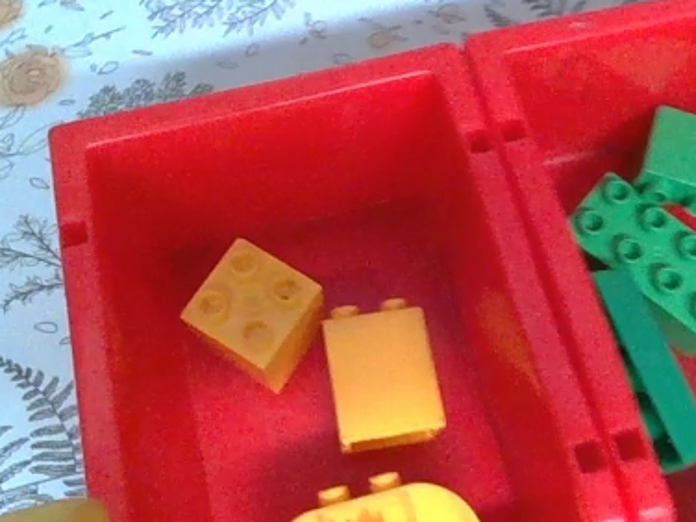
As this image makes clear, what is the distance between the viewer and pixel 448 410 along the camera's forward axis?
0.810 feet

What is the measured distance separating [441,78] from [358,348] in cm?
8.5

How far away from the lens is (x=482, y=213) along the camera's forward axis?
196 millimetres

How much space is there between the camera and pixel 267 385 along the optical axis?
0.801 feet

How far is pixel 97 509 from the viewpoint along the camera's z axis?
0.311 ft

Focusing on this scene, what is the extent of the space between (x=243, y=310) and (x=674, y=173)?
0.153 m

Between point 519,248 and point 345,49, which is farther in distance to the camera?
point 345,49

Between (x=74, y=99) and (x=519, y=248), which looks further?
(x=74, y=99)

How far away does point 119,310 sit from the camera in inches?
7.74

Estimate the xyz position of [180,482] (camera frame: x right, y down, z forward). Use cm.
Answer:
(-4.9, 6.5, 21.3)

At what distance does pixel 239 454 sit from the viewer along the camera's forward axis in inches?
9.67

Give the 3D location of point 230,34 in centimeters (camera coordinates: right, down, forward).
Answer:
(-5.0, -9.7, 31.3)

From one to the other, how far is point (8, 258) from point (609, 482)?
0.228 metres

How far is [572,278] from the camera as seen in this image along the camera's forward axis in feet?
0.598

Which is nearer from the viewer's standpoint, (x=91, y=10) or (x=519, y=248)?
(x=519, y=248)

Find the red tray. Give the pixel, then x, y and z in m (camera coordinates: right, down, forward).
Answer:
(535, 376), at (0.047, 0.029, 0.178)

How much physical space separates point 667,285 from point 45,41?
0.270 m

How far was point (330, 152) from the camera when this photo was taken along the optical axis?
0.231 meters
